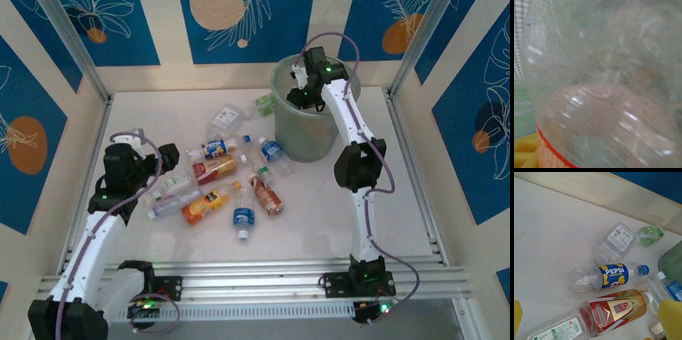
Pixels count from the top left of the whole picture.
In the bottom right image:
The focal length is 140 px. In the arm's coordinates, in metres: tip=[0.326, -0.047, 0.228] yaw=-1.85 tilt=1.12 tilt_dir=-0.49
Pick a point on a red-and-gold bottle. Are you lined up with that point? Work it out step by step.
Red-and-gold bottle: pixel (615, 310)
Spot straight below the gripper: (550, 334)
Error right in the picture: about 0.115 m
Error up in the picture: about 0.044 m
Picture right, in the arm's axes = (cos(yaw), sin(yaw)) = (cos(-1.85), sin(-1.85)) = (-0.276, -0.961)
Picture up, in the arm's axes = (-sin(yaw), cos(yaw)) = (0.961, -0.276)
Move = error right * picture right + error up * picture up = 0.115 * (-0.276, -0.961) + 0.044 * (0.961, -0.276) = (0.011, -0.123) m
Target = tip + move = (0.326, -0.047) + (0.011, -0.123) = (0.337, -0.170) m
Length of the move = sqrt(0.011^2 + (-0.123)^2) = 0.123 m
Lined up (within 0.02 m)? 0.123 >= 0.02, so no
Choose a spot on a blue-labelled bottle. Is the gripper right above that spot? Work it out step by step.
Blue-labelled bottle: pixel (671, 289)
Spot straight below the gripper: (550, 334)
Error right in the picture: about 0.308 m
Error up in the picture: about 0.119 m
Picture right, in the arm's axes = (cos(yaw), sin(yaw)) = (cos(-1.85), sin(-1.85)) = (-0.276, -0.961)
Picture up, in the arm's axes = (-sin(yaw), cos(yaw)) = (0.961, -0.276)
Move = error right * picture right + error up * picture up = 0.308 * (-0.276, -0.961) + 0.119 * (0.961, -0.276) = (0.029, -0.329) m
Target = tip + move = (0.326, -0.047) + (0.029, -0.329) = (0.355, -0.376) m
Length of the move = sqrt(0.029^2 + (-0.329)^2) = 0.330 m
Lined up (within 0.02 m)? 0.330 >= 0.02, so no
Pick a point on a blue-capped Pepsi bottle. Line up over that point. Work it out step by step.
Blue-capped Pepsi bottle: pixel (610, 277)
Spot straight below the gripper: (550, 334)
Error right in the picture: about 0.116 m
Error up in the picture: about 0.119 m
Picture right, in the arm's axes = (cos(yaw), sin(yaw)) = (cos(-1.85), sin(-1.85)) = (-0.276, -0.961)
Picture up, in the arm's axes = (-sin(yaw), cos(yaw)) = (0.961, -0.276)
Move = error right * picture right + error up * picture up = 0.116 * (-0.276, -0.961) + 0.119 * (0.961, -0.276) = (0.082, -0.144) m
Target = tip + move = (0.326, -0.047) + (0.082, -0.144) = (0.408, -0.191) m
Length of the move = sqrt(0.082^2 + (-0.144)^2) = 0.166 m
Lined up before the move (within 0.02 m)? 0.166 >= 0.02, so no
